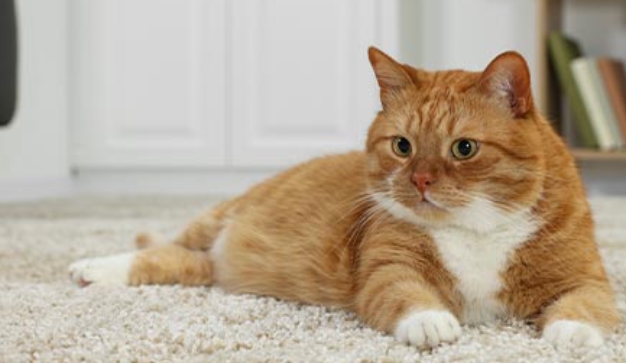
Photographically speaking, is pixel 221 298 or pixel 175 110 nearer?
pixel 221 298

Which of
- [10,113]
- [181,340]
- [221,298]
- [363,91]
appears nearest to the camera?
[181,340]

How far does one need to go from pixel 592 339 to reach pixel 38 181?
266 cm

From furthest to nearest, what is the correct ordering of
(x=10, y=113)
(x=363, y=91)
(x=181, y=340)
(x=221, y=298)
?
(x=363, y=91) → (x=10, y=113) → (x=221, y=298) → (x=181, y=340)

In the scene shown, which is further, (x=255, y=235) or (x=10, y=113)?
(x=10, y=113)

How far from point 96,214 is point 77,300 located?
1231 mm

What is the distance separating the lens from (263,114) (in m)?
3.28

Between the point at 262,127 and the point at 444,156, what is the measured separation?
241 cm

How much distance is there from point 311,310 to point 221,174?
7.72 feet

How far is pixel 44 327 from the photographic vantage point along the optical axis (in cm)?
92

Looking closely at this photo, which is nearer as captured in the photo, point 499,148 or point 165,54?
point 499,148

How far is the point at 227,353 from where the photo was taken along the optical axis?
2.65 feet

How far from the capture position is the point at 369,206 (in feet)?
3.29

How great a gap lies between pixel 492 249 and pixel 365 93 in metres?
2.31

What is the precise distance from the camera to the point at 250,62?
3.30 m

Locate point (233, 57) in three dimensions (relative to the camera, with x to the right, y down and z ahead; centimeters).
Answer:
(-27, -43, 331)

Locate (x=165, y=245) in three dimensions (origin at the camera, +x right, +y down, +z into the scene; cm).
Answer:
(-19, 8, 128)

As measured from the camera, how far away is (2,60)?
89.6 inches

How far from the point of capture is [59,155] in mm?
3335

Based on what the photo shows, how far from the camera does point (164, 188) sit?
3.39 m

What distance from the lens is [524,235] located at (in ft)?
2.97

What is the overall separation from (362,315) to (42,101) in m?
2.53

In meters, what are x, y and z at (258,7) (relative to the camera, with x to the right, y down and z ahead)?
(-0.19, -0.59, 3.27)
